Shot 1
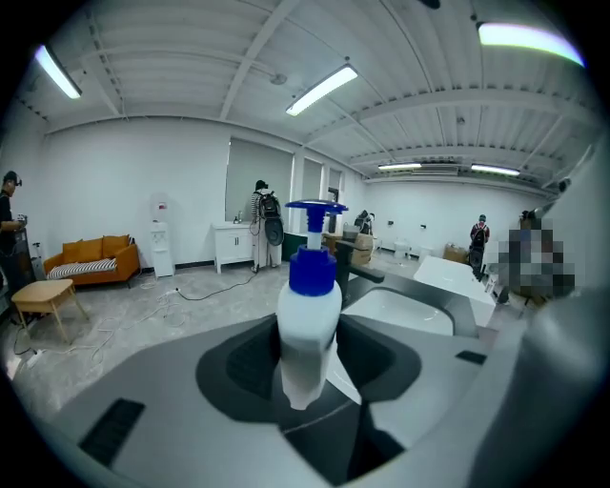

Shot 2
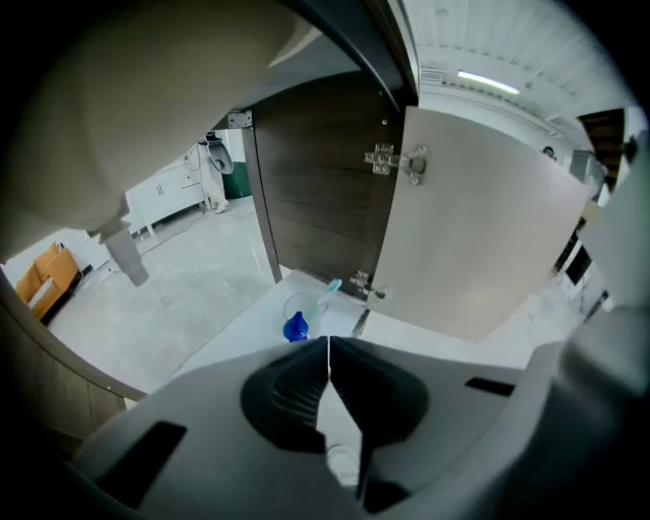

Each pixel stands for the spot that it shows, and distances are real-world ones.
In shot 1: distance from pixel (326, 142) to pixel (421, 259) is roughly 4.01 metres
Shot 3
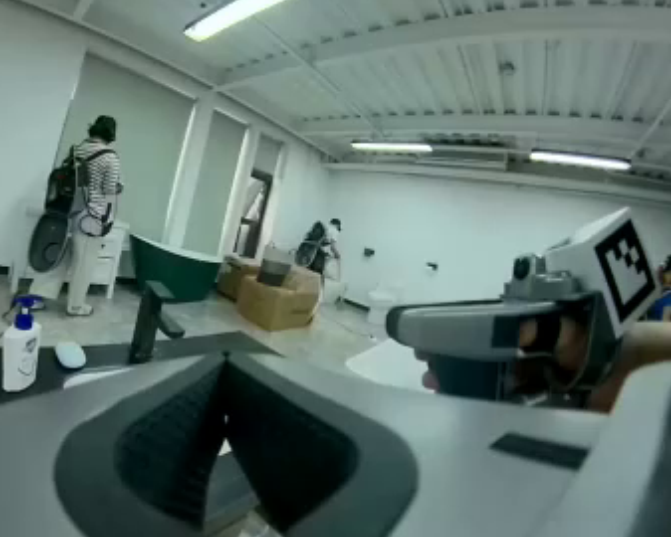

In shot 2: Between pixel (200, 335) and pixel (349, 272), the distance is 0.68 metres.
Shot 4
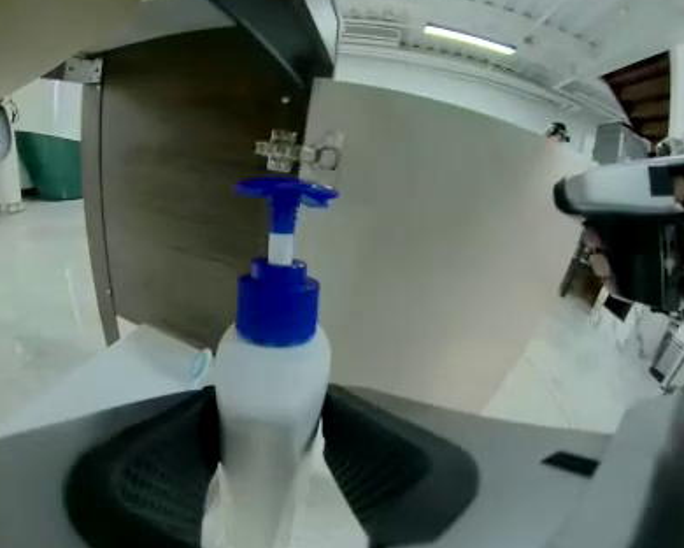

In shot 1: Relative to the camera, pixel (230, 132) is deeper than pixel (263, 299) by 0.53 metres.
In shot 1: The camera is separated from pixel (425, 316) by 0.39 metres.
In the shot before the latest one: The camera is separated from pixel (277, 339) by 3.04 metres.
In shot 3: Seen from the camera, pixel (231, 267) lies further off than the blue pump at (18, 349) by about 3.40 metres.
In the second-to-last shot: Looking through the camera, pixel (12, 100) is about 1.31 metres away.
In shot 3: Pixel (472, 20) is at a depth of 1.73 metres.
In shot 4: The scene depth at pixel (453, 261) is 0.31 metres.
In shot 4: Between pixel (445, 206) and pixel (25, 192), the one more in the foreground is pixel (445, 206).
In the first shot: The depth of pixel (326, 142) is 3.04 metres.
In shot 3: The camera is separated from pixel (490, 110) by 3.12 metres.
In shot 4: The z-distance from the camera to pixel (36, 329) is 0.46 metres.
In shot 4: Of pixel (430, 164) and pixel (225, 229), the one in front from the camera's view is pixel (430, 164).
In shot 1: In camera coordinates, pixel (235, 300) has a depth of 1.48 metres.
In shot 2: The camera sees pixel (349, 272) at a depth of 0.41 metres.
